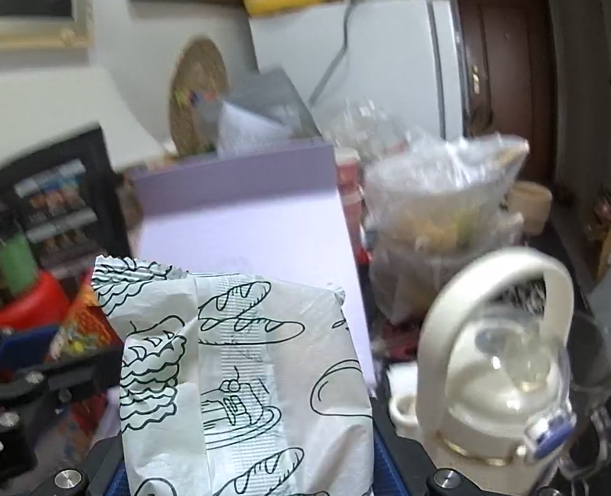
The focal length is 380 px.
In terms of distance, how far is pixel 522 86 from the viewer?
292.9cm

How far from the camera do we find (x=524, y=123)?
308.1cm

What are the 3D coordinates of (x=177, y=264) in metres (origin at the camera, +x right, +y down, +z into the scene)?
(-0.127, 0.015, 0.360)

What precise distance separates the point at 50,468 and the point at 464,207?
0.465 m

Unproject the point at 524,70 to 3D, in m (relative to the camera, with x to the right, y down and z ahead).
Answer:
(2.084, -1.720, 2.849)

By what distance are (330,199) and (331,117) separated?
0.324 m

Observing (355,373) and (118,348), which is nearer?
(355,373)

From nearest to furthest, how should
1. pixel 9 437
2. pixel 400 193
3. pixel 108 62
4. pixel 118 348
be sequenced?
pixel 9 437, pixel 118 348, pixel 400 193, pixel 108 62

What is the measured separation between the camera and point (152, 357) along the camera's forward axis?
8.4cm

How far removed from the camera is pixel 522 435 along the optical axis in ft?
0.426

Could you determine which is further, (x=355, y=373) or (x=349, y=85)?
(x=349, y=85)

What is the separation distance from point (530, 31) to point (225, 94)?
11.702 feet

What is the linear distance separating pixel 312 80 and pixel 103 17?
0.516 m

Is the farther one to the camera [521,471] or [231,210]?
[231,210]

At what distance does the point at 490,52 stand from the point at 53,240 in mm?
3770

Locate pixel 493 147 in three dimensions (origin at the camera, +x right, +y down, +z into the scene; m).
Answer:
(0.191, -0.106, 0.342)

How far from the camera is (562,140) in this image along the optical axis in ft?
9.335

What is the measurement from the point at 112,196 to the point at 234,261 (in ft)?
0.489

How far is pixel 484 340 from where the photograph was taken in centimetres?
15.7

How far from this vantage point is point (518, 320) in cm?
15.9

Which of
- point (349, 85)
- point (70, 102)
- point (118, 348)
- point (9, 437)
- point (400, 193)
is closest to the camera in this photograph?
point (9, 437)

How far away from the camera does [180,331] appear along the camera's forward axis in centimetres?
9.0

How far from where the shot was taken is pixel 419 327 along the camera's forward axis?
0.406m
